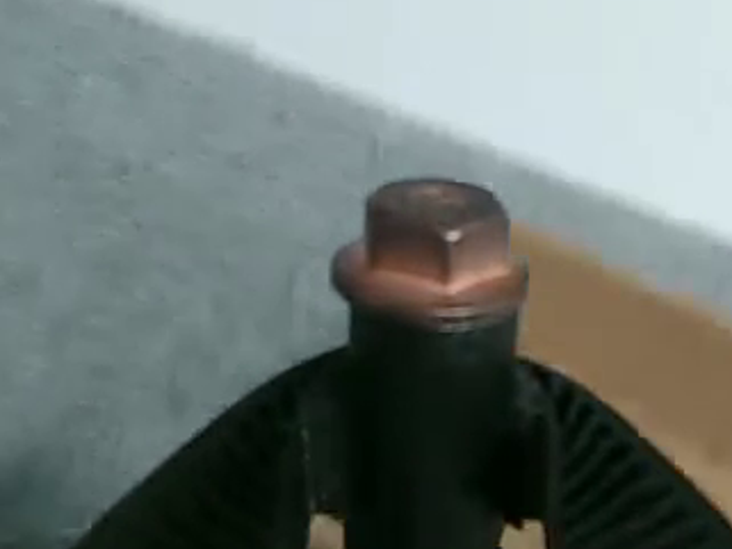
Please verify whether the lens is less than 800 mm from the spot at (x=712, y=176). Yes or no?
Yes

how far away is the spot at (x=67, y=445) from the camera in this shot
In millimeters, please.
About 278 mm

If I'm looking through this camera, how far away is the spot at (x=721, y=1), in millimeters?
About 411 mm

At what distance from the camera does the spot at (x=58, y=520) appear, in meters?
About 0.260 m

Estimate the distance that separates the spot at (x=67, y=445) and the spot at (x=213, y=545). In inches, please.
About 7.7 in

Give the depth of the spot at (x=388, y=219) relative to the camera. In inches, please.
About 4.0 in

